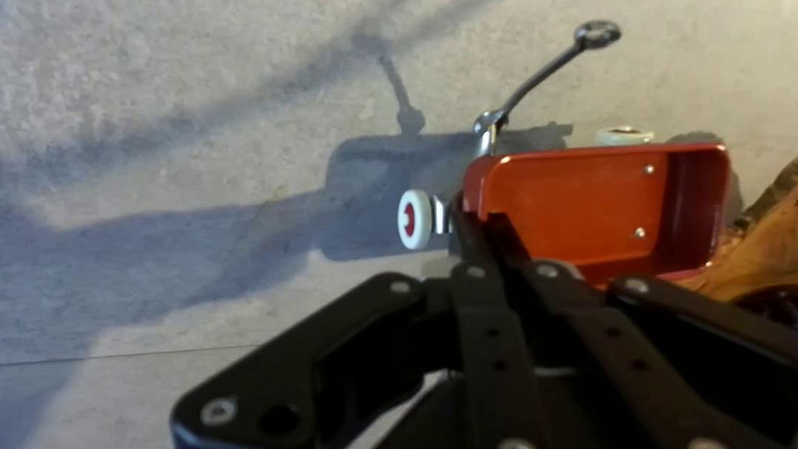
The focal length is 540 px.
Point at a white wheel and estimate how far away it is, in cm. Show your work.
Location: (416, 215)
Edge pixels: (415, 189), (415, 249)
Apparent size = 249 - 189 = 60 px
Physical size ≈ 2.2 cm
Depth = focal length × physical size / apparent size = 540 × 2.2 / 60 = 19.8 cm
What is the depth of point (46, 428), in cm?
20.6
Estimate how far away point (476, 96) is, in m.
0.213
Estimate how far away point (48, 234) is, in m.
0.180
